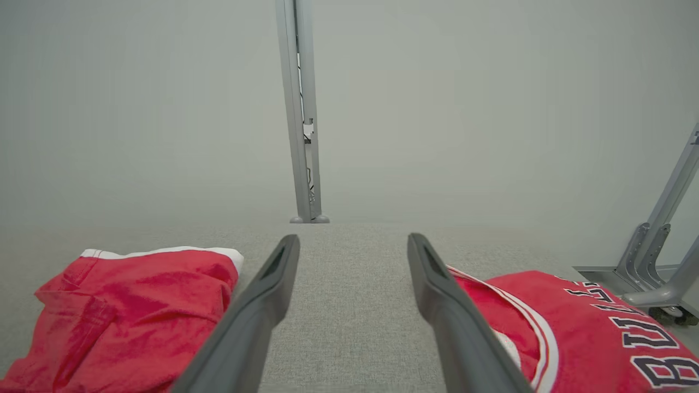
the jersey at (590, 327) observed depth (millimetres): 219
